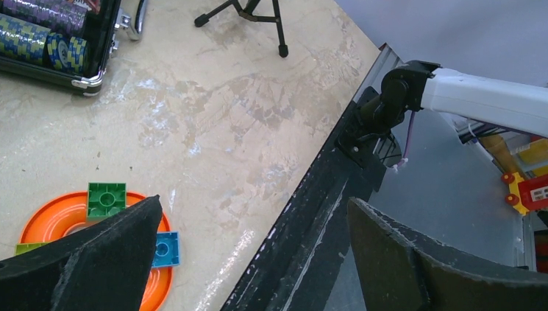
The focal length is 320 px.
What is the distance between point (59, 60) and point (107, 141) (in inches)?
3.63

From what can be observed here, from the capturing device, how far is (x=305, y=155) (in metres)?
0.494

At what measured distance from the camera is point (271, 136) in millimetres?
472

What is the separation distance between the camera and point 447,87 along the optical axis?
45.7 cm

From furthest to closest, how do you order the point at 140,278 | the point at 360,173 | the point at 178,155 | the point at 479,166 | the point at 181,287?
1. the point at 479,166
2. the point at 360,173
3. the point at 178,155
4. the point at 181,287
5. the point at 140,278

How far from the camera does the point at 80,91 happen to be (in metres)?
0.333

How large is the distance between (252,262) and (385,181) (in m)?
0.300

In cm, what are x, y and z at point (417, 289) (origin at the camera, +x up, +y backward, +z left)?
(-3.4, -7.9, -3.6)

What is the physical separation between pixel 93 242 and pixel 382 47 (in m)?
0.816

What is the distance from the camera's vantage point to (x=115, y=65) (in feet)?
1.249

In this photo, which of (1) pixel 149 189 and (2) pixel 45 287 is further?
(1) pixel 149 189

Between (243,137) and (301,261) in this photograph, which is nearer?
(301,261)

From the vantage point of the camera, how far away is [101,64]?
13.12 inches

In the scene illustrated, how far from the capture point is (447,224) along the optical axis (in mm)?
611

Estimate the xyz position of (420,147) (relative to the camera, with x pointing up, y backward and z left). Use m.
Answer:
(0.016, -0.669, -0.309)

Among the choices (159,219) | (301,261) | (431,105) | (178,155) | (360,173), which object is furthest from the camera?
(360,173)

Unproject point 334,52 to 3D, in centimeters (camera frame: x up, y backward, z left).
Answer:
(21.2, -65.2, -12.5)

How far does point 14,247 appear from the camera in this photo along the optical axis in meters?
0.266

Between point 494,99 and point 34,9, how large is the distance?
0.558m

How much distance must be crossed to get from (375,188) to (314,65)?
0.824 feet

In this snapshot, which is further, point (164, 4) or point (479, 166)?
point (479, 166)

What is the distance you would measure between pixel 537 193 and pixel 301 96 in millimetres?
648

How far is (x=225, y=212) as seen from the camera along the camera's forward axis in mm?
384
